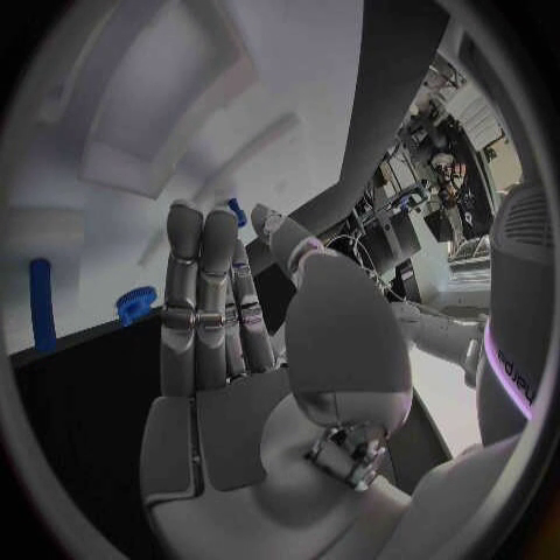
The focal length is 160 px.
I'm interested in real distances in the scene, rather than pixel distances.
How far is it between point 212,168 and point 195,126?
32 mm

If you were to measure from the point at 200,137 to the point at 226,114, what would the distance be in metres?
0.02

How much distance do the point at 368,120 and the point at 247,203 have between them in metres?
0.14

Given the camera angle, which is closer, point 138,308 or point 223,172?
point 223,172

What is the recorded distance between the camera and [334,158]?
5.86 inches

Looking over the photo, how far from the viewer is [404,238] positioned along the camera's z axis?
3.234 ft

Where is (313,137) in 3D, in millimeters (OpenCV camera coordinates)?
(31, -93, 107)

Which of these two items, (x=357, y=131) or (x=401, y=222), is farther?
(x=401, y=222)

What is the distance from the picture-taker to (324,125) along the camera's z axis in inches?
3.86

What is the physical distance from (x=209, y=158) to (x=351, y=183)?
0.901 feet

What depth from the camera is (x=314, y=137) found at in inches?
4.22

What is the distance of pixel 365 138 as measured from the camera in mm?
140

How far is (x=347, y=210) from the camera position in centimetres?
46.4

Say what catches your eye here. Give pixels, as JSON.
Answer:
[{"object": "blue peg", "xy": [43, 303]}]

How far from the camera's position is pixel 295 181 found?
0.519ft

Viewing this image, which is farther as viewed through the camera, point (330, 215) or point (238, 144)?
point (330, 215)

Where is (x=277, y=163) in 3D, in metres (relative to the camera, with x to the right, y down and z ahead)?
(0.001, -0.075, 0.116)

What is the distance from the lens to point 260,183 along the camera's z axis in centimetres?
12.8
